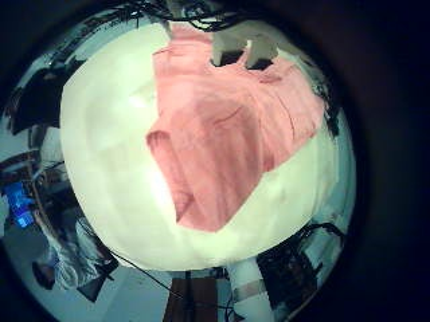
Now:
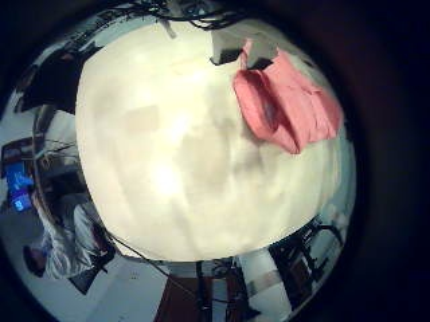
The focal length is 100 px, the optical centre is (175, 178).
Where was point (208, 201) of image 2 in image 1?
[182, 226]
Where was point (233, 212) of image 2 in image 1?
[207, 234]
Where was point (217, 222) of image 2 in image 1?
[194, 241]
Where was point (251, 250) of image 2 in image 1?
[236, 261]
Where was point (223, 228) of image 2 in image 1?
[201, 246]
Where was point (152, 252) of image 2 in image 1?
[145, 264]
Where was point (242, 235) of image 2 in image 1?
[222, 250]
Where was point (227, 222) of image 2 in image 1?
[204, 241]
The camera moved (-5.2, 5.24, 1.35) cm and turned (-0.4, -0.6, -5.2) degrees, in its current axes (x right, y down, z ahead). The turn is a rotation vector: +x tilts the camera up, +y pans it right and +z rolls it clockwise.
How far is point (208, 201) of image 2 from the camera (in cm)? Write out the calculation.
Same point in image 1: (182, 226)
Lens distortion: small
Corrected for the turn = (182, 226) rotated by (0.4, 0.6, 5.2) degrees = (179, 226)
Parallax in x = 179 - 208 = -29 px
Pixels from centre = 179 - 175 = 4 px
Depth = (focal length * move right - pixels from centre * move ahead) / parallax = (100 * (-5.2) - 4 * 1.35) / (-29) = (-520 - 5.4) / (-29) = -525.4 / (-29) = 18.1 cm
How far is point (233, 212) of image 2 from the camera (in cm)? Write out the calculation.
Same point in image 1: (207, 234)
Lens distortion: too large to triangulate
Estimated depth ~ 16.8 cm
